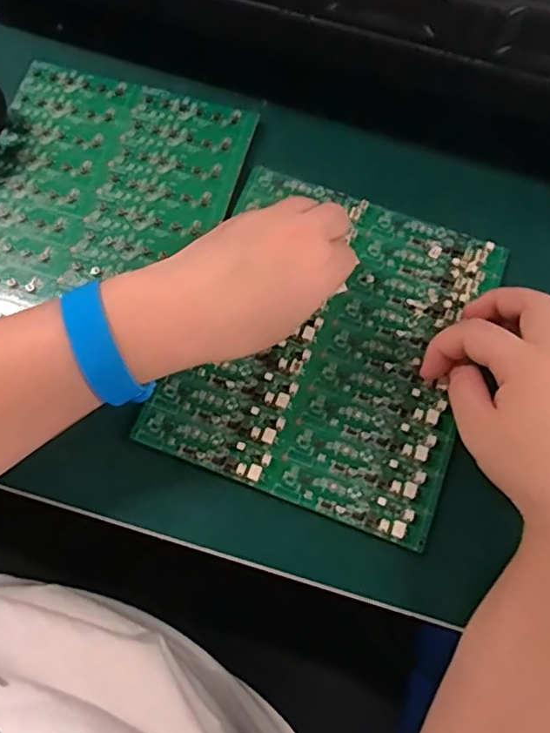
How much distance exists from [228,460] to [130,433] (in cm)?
6.0

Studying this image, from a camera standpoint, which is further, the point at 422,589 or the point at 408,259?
the point at 408,259

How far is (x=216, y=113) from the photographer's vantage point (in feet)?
1.300

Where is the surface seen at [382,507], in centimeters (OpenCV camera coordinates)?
(6.0, 7.8, 32.5)

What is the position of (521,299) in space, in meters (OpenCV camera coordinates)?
(0.137, -0.037, 0.324)

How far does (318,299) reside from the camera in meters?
0.295

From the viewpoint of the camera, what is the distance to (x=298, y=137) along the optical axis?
1.315ft

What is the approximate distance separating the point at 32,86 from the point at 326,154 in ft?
0.690

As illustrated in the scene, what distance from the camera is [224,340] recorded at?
0.286 meters

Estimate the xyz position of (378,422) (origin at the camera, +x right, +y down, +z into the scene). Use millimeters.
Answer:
(61, 33, 341)

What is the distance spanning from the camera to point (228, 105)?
401 mm

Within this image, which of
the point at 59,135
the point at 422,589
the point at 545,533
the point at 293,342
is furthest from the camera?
the point at 59,135

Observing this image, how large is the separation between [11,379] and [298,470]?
0.159 m

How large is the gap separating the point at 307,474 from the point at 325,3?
0.273m

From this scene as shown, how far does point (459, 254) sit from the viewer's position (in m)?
0.372

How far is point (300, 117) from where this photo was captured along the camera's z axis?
0.408m

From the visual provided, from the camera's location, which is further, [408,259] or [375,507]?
[408,259]

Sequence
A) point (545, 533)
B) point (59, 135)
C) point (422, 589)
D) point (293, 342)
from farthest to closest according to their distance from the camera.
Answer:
point (59, 135)
point (293, 342)
point (422, 589)
point (545, 533)

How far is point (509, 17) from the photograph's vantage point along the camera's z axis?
313 millimetres

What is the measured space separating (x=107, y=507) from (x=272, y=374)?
0.398ft

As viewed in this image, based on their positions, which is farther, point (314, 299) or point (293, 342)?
point (293, 342)

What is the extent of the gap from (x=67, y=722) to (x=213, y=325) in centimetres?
18.1

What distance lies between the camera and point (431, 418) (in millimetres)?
336
